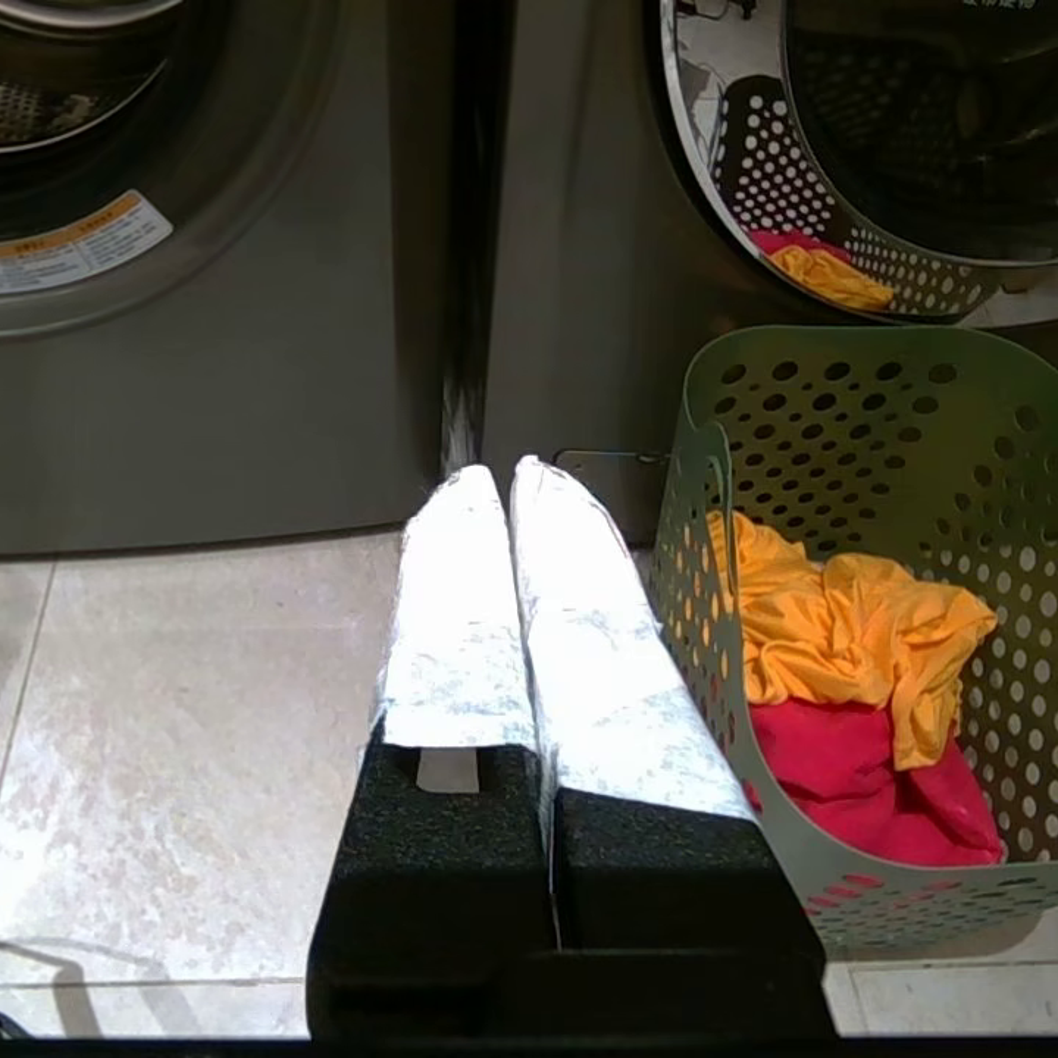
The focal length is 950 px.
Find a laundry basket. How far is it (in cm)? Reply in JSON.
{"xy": [902, 443], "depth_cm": 74.9}
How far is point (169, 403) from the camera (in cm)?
76.5
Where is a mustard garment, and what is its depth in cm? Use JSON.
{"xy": [864, 634], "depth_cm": 69.2}
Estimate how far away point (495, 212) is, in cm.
66.2
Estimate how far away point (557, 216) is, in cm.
64.2
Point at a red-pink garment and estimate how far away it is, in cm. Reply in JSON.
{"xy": [910, 817], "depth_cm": 69.6}
